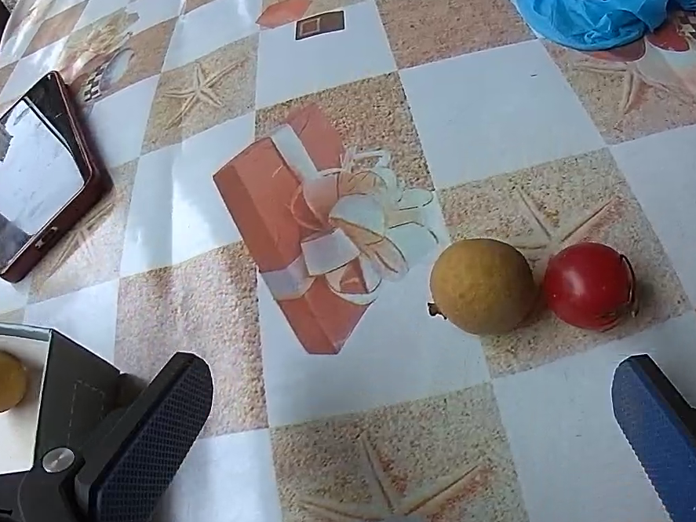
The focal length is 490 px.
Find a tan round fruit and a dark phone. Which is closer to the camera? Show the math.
Tan round fruit: at (482, 285), depth ≈ 11.9 cm
Dark phone: at (45, 175), depth ≈ 19.8 cm
Comparison: 11.9 < 19.8
Closer to the camera: tan round fruit
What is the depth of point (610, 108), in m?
0.171
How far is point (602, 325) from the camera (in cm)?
11.8
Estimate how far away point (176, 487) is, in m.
0.118
